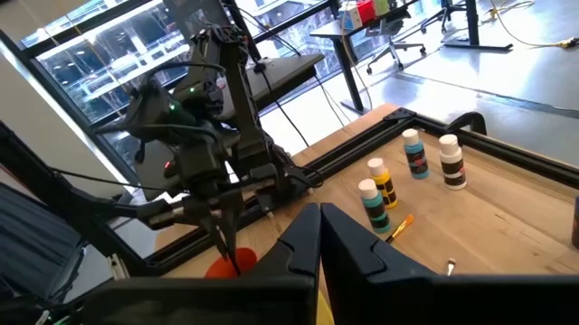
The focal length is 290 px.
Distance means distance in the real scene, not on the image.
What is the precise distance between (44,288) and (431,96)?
3.506 metres

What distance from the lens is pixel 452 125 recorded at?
2.008 feet

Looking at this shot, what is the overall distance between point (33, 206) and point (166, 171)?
2592 millimetres

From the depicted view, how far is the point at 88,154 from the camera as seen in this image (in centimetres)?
307.6

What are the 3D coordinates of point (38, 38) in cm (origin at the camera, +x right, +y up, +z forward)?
(-245.4, 118.4, 276.2)

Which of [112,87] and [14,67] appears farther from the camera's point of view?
[112,87]

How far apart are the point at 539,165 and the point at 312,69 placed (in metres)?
0.790

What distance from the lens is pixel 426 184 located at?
1.801 ft

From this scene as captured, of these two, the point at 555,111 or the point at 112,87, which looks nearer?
the point at 555,111

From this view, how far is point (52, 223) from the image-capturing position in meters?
2.649

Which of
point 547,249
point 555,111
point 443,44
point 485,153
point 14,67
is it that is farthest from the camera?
point 443,44

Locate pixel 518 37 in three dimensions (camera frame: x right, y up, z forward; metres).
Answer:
(2.074, 1.163, 2.689)

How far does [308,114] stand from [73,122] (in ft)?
8.122

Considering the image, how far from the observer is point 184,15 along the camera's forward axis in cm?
111.9

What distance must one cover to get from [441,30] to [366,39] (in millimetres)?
942

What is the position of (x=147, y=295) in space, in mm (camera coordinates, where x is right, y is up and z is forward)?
(-18, -16, 34)

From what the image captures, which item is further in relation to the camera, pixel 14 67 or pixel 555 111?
pixel 14 67

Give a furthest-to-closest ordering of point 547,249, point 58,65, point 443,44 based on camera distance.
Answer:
1. point 443,44
2. point 58,65
3. point 547,249

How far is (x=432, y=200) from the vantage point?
51.2 cm

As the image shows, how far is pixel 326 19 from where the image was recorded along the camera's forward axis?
11.345 feet

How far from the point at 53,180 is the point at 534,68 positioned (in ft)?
9.598

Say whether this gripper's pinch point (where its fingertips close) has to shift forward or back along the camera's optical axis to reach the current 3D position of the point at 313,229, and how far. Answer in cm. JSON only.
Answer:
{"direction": "back", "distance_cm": 3.0}

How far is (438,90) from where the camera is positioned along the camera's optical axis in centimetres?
253.6

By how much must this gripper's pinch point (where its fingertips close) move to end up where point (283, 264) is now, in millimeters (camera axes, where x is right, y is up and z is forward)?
(-13, -3, -48)

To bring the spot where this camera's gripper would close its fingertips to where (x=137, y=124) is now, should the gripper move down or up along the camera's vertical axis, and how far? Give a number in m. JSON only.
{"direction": "up", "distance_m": 0.065}

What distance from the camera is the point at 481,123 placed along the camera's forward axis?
60.6cm

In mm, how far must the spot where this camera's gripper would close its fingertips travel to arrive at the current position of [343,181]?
564
